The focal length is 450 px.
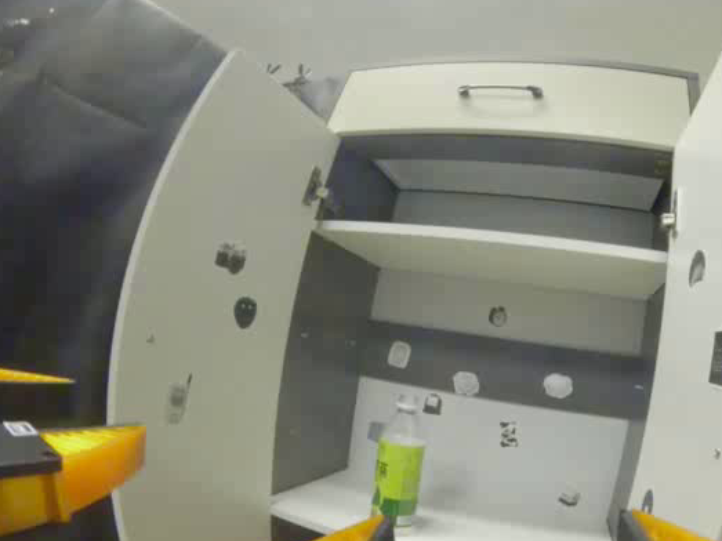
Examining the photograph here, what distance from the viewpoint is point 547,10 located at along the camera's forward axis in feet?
4.349

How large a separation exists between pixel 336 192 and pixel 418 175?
0.678 feet

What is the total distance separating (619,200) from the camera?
68.0cm

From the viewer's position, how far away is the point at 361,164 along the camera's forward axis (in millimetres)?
750

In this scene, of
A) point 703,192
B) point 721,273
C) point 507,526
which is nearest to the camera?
point 721,273

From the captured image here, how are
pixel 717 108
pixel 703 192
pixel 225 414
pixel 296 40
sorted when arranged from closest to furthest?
1. pixel 717 108
2. pixel 703 192
3. pixel 225 414
4. pixel 296 40

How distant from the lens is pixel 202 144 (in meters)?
0.429

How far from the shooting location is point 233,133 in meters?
0.467

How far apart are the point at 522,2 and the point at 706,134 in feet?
4.669

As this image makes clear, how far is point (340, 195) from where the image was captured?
70.6cm

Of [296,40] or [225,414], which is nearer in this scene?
[225,414]

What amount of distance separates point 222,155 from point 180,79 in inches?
20.51

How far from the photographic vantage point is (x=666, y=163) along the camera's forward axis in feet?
1.604

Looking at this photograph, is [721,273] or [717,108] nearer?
[721,273]

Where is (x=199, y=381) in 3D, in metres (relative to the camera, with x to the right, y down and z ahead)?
(-0.190, 0.130, 0.468)

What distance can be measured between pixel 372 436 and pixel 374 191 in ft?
1.740

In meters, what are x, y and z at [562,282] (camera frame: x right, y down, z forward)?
(0.319, 0.016, 0.655)

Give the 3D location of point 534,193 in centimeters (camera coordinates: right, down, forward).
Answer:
(31.2, -17.0, 76.9)

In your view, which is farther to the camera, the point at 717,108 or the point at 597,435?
the point at 597,435

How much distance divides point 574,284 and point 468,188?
304 mm

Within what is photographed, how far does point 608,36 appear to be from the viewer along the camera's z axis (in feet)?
4.570

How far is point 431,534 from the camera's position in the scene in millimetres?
537

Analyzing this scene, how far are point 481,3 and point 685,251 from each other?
1.493m
